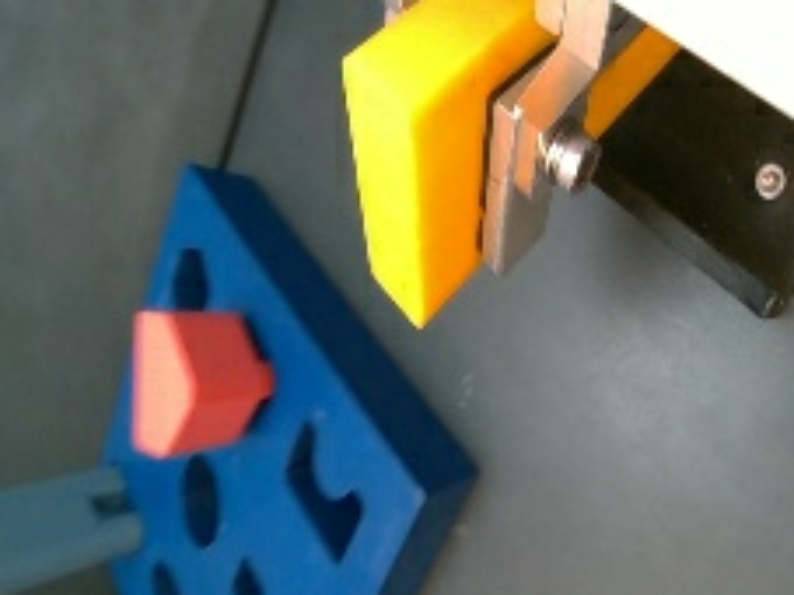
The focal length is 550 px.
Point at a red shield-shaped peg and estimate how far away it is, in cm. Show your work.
Position in the image: (197, 383)
Endpoints: (134, 385), (274, 385)
Size in pixels = 274 - 134 = 140 px
True size ≈ 6.9 cm
Depth = focal length * true size / size in pixels = 550 * 6.9 / 140 = 27.1 cm
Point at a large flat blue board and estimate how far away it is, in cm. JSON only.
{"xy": [274, 460], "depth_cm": 29.5}
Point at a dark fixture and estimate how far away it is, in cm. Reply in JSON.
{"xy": [718, 187], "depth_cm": 21.3}
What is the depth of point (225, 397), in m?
0.268
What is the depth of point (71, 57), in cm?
35.7
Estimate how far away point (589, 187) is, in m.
0.250
